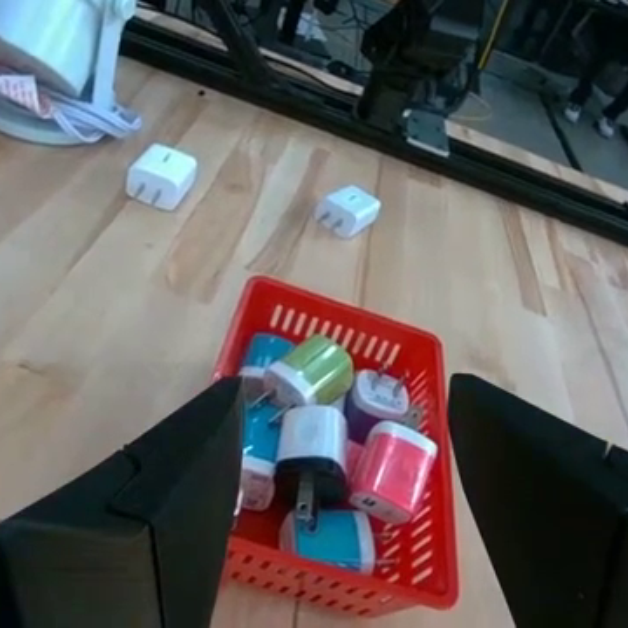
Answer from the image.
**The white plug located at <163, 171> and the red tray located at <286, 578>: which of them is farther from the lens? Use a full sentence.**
Out of the white plug located at <163, 171> and the red tray located at <286, 578>, the one further from the camera is the white plug.

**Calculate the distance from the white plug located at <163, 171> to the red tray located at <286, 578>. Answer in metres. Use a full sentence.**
The segment joining the white plug located at <163, 171> and the red tray located at <286, 578> has a length of 0.301 metres.

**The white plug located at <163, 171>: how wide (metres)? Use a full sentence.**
The width across the white plug located at <163, 171> works out to 0.042 metres.

